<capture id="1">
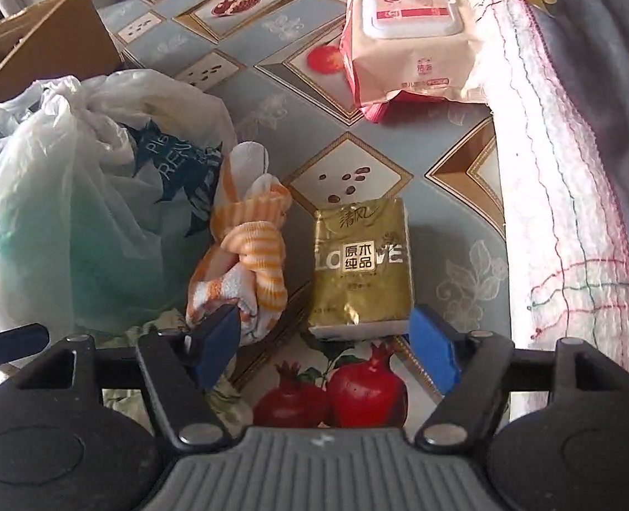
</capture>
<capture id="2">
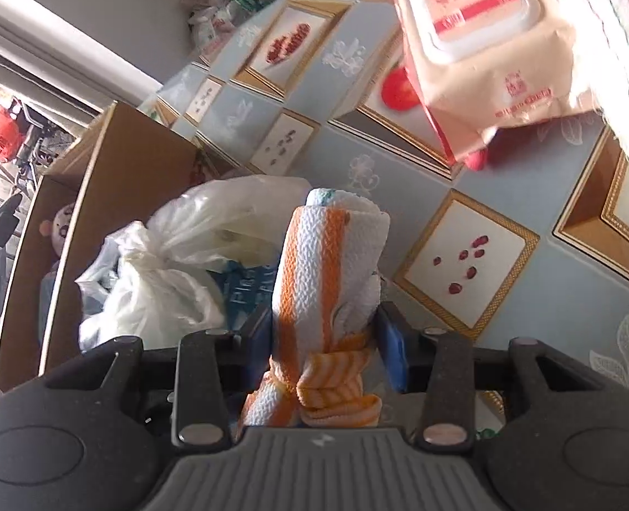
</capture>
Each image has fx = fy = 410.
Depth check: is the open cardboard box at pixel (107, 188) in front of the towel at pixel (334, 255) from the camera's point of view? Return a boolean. false
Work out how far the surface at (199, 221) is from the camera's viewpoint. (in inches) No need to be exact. The surface at (199, 221) sits about 11 in away.
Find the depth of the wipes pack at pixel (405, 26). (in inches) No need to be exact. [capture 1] I'd estimate 11 in.
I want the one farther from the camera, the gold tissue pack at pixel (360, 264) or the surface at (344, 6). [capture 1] It's the surface at (344, 6).
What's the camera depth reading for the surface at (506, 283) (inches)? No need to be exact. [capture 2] 8 in, roughly.
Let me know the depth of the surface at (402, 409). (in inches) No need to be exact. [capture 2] Estimated at 8 in.
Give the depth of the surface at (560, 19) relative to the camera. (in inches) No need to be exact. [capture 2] About 7 in from the camera.
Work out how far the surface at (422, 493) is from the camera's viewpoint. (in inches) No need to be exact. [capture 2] 2 in.
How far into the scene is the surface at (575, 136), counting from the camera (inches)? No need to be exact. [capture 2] Looks like 8 in.
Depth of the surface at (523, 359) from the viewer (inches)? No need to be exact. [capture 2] That's 3 in.
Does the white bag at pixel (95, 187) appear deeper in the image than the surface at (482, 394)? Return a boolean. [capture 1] true
